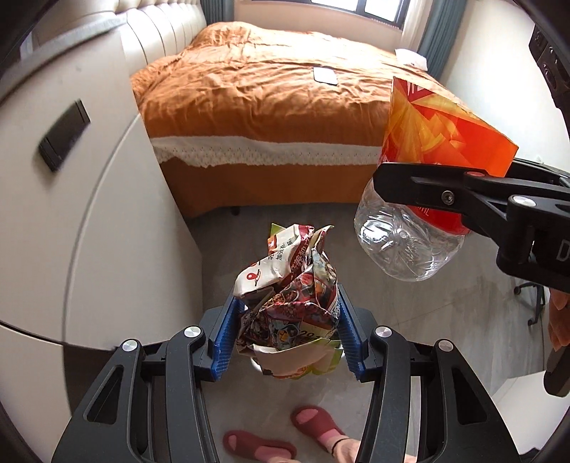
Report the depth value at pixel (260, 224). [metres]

0.877m.

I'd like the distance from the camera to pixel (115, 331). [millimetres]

176mm.

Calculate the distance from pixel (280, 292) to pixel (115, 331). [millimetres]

226mm.

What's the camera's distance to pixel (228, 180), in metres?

0.606m.

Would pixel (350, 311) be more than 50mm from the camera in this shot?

Yep.

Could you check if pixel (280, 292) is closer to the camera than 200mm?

Yep.

